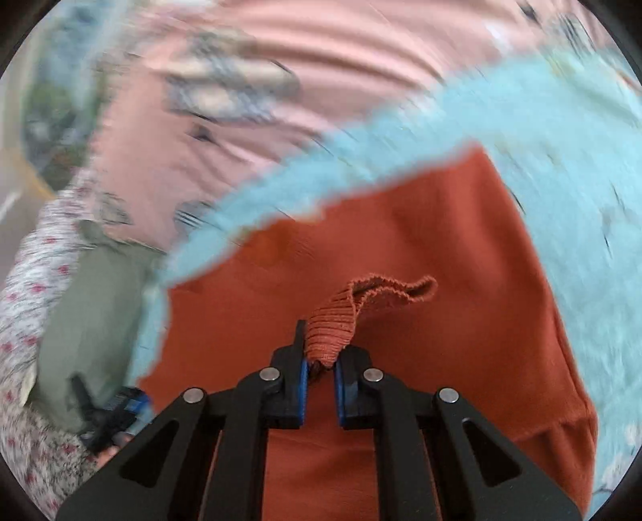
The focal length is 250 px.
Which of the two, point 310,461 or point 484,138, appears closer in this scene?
point 310,461

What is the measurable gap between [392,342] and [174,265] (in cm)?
54.8

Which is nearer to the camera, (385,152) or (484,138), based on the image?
(484,138)

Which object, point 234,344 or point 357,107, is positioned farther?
point 357,107

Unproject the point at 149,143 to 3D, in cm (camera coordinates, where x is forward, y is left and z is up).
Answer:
(34.4, 31.9, 23.0)

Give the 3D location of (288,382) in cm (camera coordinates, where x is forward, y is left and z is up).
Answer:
(7.9, 1.0, -4.1)

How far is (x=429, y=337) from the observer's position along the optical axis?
145 millimetres

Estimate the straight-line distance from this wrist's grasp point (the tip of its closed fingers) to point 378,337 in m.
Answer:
0.057

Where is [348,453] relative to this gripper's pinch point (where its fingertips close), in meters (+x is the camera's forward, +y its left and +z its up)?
(0.003, -0.020, -0.093)

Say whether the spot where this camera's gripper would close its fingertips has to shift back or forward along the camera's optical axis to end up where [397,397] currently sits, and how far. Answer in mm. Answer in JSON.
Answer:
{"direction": "back", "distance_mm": 64}

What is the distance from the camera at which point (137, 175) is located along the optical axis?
404 mm

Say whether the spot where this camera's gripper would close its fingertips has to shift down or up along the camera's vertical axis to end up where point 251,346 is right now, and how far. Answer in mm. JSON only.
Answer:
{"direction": "down", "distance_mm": 51}

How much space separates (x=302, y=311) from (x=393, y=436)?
0.185 m

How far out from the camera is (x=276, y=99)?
29.0 cm

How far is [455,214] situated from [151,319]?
0.642m

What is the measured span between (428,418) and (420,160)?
241mm

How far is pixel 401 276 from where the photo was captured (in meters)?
0.177

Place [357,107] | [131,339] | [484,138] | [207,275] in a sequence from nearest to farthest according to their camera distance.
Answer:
1. [484,138]
2. [357,107]
3. [207,275]
4. [131,339]

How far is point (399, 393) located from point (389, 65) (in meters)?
0.355

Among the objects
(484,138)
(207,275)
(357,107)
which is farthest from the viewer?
(207,275)

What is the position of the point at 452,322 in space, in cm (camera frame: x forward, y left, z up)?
(14.1, -8.7, -3.7)

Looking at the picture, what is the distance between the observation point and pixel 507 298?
0.120 metres

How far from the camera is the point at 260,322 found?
0.853 feet

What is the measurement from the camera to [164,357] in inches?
12.11

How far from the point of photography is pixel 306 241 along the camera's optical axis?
23.6 centimetres

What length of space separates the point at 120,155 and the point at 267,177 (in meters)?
0.354

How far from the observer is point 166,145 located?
1.150ft
